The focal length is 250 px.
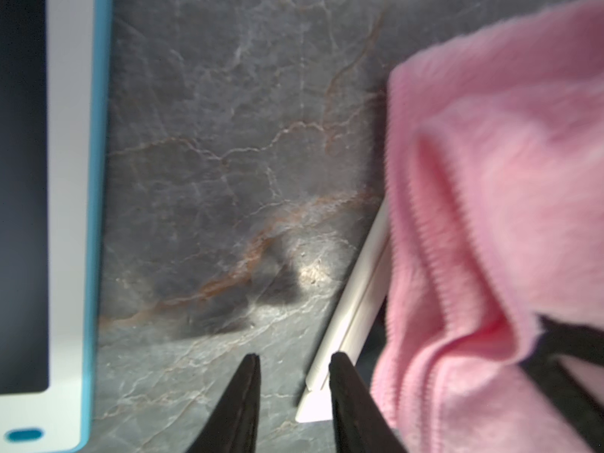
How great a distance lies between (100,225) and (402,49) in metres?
0.116

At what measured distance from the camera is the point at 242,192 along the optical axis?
0.088 meters

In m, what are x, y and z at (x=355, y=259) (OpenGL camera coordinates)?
(0.024, -0.014, -0.116)

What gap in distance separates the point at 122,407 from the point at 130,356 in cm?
2.4

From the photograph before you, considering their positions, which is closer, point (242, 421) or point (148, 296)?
point (242, 421)

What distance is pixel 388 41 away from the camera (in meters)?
0.089

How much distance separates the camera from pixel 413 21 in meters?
0.090

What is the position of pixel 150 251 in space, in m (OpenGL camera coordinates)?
(-0.052, -0.008, -0.084)

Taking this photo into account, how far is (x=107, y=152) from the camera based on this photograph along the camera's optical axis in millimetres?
71

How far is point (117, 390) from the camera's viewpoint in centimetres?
9.6

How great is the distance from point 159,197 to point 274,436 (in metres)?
0.131

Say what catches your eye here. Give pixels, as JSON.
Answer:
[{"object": "cloth", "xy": [513, 196]}]

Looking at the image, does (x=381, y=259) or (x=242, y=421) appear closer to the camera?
(x=242, y=421)

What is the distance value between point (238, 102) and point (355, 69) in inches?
1.67

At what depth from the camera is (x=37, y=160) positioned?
0.065 metres

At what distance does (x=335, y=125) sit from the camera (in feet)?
0.303

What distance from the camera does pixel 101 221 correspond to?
7.6 cm

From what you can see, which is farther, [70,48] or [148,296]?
[148,296]
